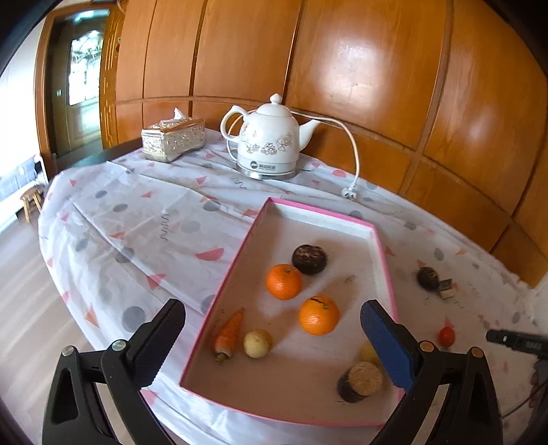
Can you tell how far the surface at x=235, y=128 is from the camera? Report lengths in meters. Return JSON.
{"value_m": 0.598}
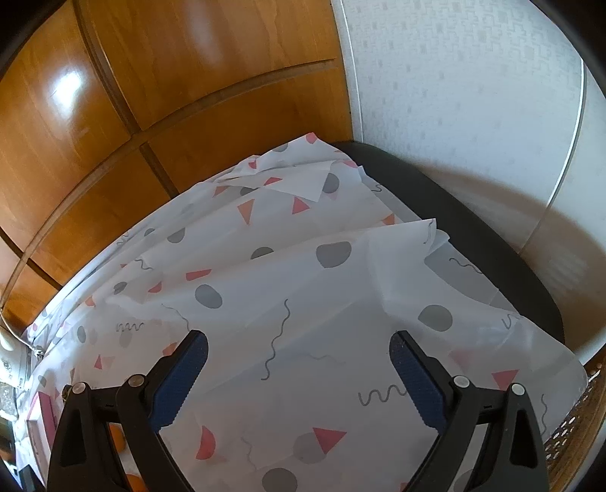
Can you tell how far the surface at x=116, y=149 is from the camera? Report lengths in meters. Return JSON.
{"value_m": 0.262}
